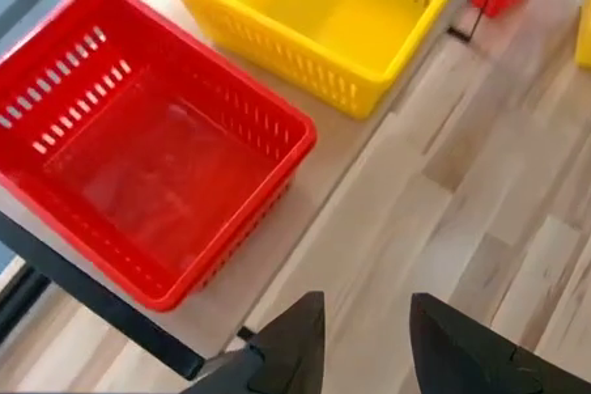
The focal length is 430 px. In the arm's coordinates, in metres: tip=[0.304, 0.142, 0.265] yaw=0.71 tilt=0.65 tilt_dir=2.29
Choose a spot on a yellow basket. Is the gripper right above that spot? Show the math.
Yellow basket: at (285, 34)
Spot straight below the gripper: (351, 354)
Error right in the image ≈ -0.039 m
Error up in the image ≈ 0.157 m
Image right, in the arm's axes = (cos(yaw), sin(yaw)) = (cos(0.71), sin(0.71)) = (0.758, 0.652)
Image up, in the arm's axes = (-sin(yaw), cos(yaw)) = (-0.652, 0.758)
Move = error right × image right + error up × image up = -0.039 × (0.758, 0.652) + 0.157 × (-0.652, 0.758) = (-0.132, 0.094) m
New position = tip + move = (0.304, 0.142) + (-0.132, 0.094) = (0.172, 0.236) m
Length of the move = √((-0.132)² + 0.094²) = 0.162 m
Lined up (within 0.02 m)? 0.162 ≥ 0.02, so no
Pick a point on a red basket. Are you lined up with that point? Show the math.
Red basket: at (140, 143)
Spot straight below the gripper: (351, 354)
Error right in the image ≈ -0.135 m
Error up in the image ≈ 0.122 m
Image right, in the arm's axes = (cos(yaw), sin(yaw)) = (cos(0.71), sin(0.71)) = (0.758, 0.652)
Image up, in the arm's axes = (-sin(yaw), cos(yaw)) = (-0.652, 0.758)
Move = error right × image right + error up × image up = -0.135 × (0.758, 0.652) + 0.122 × (-0.652, 0.758) = (-0.182, 0.004) m
New position = tip + move = (0.304, 0.142) + (-0.182, 0.004) = (0.122, 0.146) m
Length of the move = √((-0.182)² + 0.004²) = 0.182 m
Lined up (within 0.02 m)? 0.182 ≥ 0.02, so no
